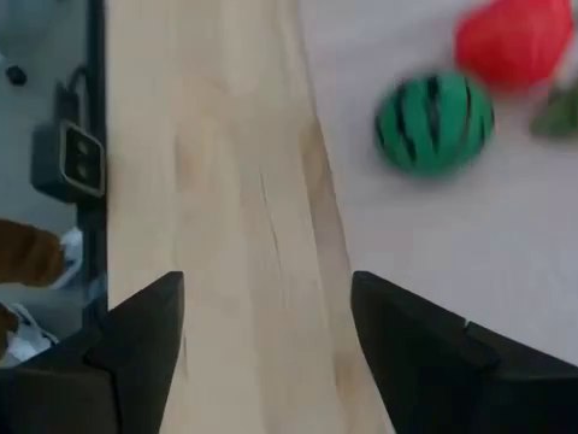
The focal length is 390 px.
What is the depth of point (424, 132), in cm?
20.1
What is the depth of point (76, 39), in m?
0.352
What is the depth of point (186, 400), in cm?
25.1
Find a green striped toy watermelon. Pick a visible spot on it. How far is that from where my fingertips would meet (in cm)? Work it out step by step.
Where the fingertips would meet: pixel (274, 286), depth: about 10.9 cm
Green striped toy watermelon: pixel (436, 112), depth: about 19.8 cm
Forward = object depth - fingertip depth = 19.8 - 10.9 = 8.9 cm
Right of the fingertips: about 9.1 cm
Down from the fingertips: about -7.3 cm
Total distance = sqrt(forward^2 + right^2 + down^2) = sqrt(8.9^2 + 9.1^2 + (-7.3)^2) = 14.7 cm
